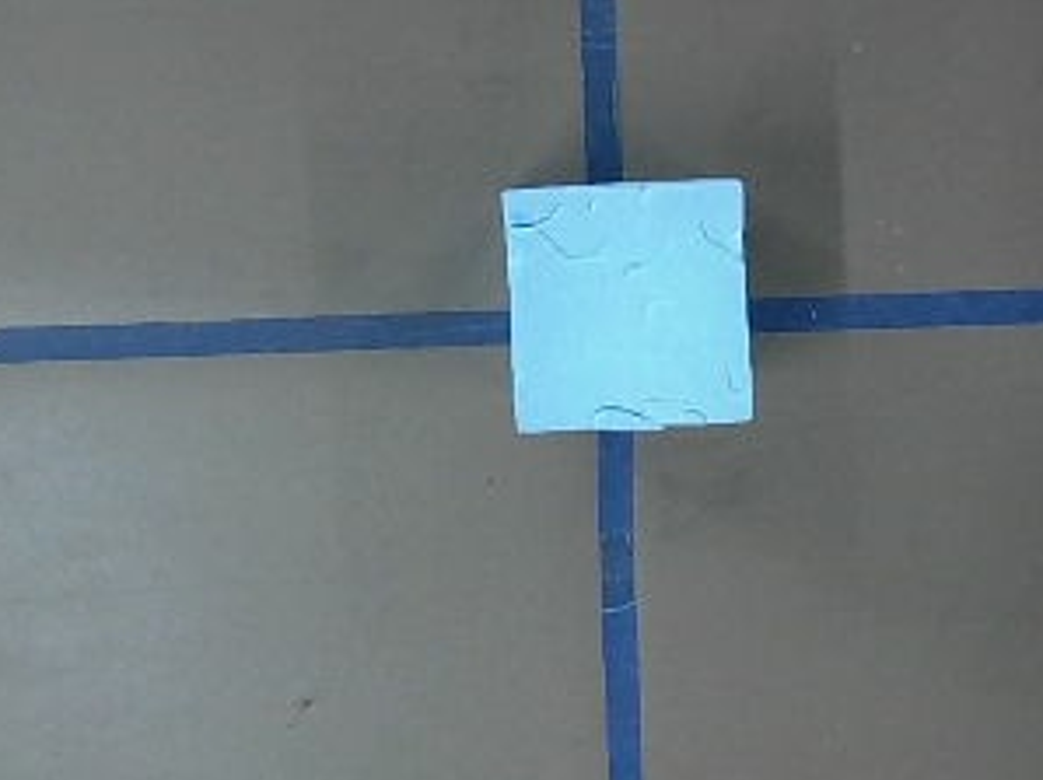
check: width of the block near 631,295 < 14cm? Reply YES or NO.
Answer:
YES
How far from the camera would you say the block near 631,295 is?
Answer:
roughly 40.1cm
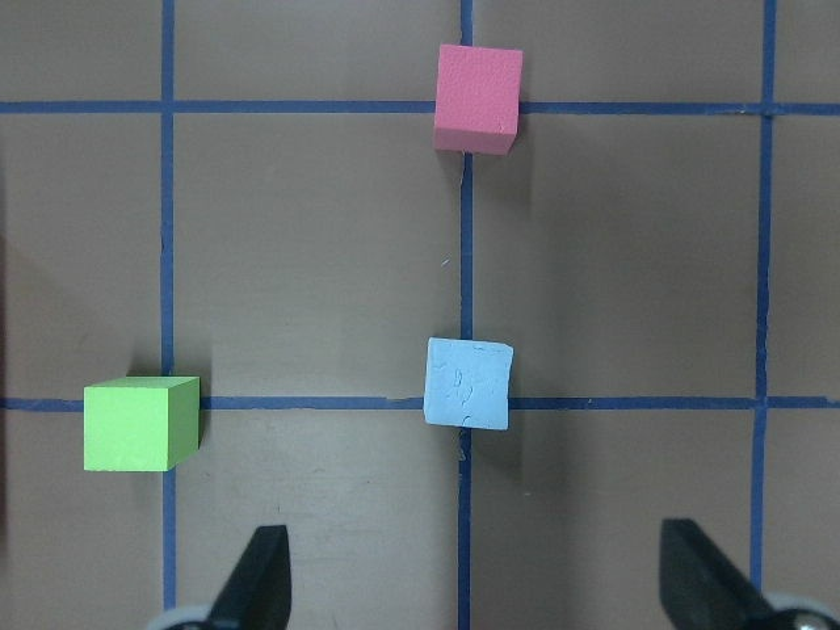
How far from the camera would you say the block near 477,104 is?
Answer:
roughly 42.9cm
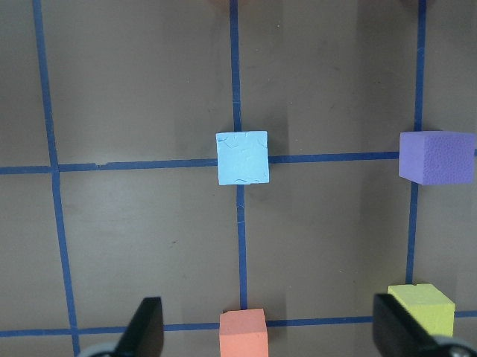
How far from the camera would you say the block near 242,150 is?
Answer:
roughly 39.9cm
